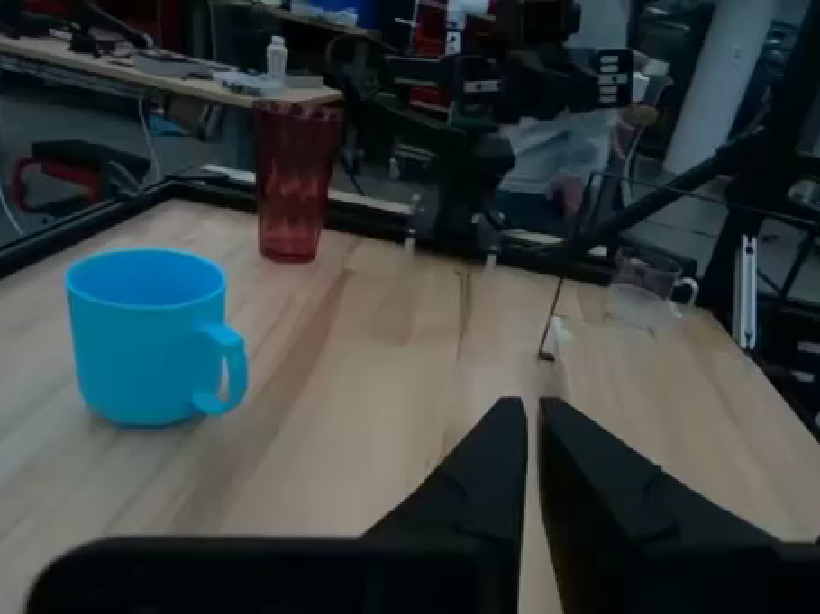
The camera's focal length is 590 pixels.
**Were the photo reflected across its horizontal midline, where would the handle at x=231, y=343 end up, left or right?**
left

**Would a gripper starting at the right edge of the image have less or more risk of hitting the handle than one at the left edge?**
less

